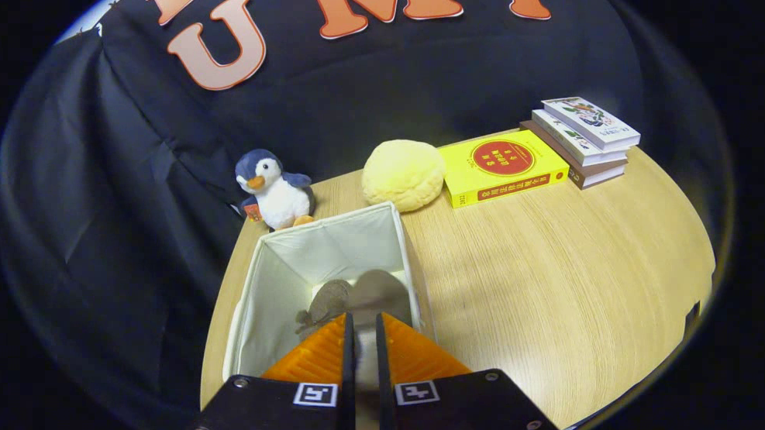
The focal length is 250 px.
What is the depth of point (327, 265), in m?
0.38
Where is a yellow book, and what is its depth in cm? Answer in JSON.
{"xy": [502, 168], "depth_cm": 45.1}
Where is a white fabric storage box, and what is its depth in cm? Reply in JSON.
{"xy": [277, 288], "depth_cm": 32.9}
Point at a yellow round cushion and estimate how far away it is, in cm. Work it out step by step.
Pixel: (403, 173)
Endpoints: (364, 167), (443, 183)
Size in pixels = √((443 − 364)² + (183 − 167)²) = 81 px
Physical size ≈ 15.4 cm
Distance = focal length × physical size / size in pixels = 250 × 15.4 / 81 = 47.5 cm
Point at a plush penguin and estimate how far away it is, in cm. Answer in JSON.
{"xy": [273, 191], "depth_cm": 52.1}
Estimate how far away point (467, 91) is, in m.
0.57
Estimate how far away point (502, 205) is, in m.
0.43
